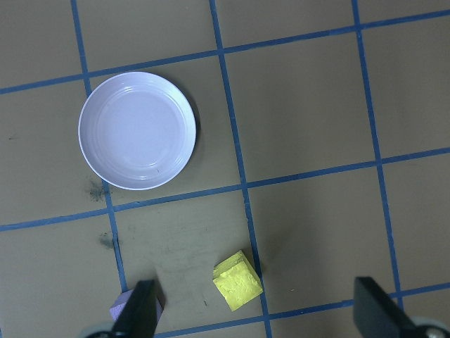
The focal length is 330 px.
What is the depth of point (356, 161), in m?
0.571
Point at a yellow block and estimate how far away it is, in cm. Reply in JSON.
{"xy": [236, 279], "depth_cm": 51.7}
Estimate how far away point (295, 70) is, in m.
0.568
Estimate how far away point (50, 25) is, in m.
0.568
